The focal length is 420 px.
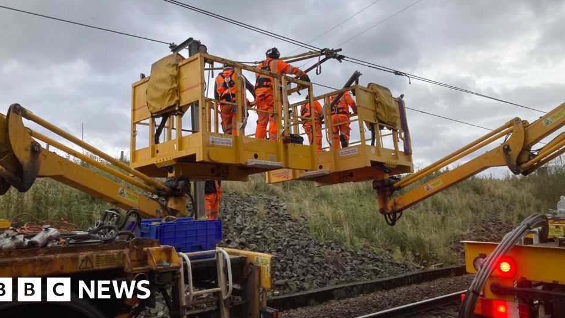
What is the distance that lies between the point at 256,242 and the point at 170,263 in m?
6.11

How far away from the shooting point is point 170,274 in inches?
141

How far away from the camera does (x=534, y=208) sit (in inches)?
763

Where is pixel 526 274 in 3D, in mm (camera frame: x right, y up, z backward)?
(2468, -1170, -4289)

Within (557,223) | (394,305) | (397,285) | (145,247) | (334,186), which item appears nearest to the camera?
(145,247)

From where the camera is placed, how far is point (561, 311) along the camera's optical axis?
13.2 feet

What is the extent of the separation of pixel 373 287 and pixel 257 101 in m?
4.72

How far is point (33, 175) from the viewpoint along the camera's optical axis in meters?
4.79

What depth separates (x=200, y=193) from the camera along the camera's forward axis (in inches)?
326

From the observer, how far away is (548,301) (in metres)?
4.10

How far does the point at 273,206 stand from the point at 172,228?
800 centimetres

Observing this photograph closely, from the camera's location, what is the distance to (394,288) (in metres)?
9.44

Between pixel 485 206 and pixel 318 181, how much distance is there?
1328 cm

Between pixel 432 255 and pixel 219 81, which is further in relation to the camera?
pixel 432 255

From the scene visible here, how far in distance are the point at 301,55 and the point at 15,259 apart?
23.5ft

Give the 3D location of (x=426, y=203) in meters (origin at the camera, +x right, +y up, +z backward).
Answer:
(5.94, -1.82, -17.40)

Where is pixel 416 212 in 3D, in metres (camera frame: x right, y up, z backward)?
(5.00, -1.98, -15.73)

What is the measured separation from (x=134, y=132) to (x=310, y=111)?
9.61 feet

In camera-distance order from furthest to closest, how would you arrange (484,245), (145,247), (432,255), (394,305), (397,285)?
(432,255) → (397,285) → (394,305) → (484,245) → (145,247)

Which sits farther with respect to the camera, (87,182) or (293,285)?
(293,285)

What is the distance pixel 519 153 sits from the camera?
21.0 feet

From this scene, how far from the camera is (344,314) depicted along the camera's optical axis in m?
7.15
